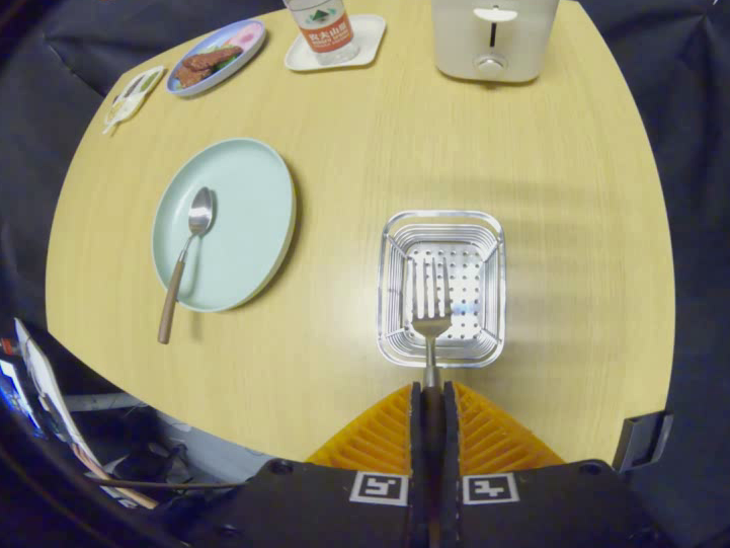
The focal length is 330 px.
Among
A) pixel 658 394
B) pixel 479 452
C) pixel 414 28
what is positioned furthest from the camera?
pixel 414 28

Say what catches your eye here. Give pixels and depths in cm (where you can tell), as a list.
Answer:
- pale green plate (253, 210): 34.1 cm
- spoon (184, 255): 33.5 cm
- white toaster (494, 12): 17.1 cm
- fork (432, 310)
- table (573, 210): 25.9 cm
- wire cutlery holder (394, 282)

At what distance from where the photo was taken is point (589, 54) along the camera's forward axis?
0.862 ft

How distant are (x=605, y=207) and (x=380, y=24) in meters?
0.428

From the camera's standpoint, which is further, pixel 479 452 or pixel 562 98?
pixel 562 98

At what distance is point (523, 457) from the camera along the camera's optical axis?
3.00 inches

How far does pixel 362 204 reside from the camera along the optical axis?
317mm

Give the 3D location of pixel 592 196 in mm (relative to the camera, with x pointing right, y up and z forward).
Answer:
(220, 86, 254)

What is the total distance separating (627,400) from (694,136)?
708 millimetres

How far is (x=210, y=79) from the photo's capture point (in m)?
0.380

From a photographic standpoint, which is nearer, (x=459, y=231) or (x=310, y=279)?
(x=459, y=231)

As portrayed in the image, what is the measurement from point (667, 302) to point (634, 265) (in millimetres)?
61

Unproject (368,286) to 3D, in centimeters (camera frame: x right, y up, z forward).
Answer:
(0.3, -1.3, 30.4)

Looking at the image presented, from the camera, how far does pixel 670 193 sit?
524 millimetres

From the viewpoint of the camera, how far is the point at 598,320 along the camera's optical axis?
23.9 centimetres

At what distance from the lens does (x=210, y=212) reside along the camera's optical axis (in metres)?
0.350

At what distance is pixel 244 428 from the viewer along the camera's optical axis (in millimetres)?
309

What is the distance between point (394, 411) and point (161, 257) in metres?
0.363
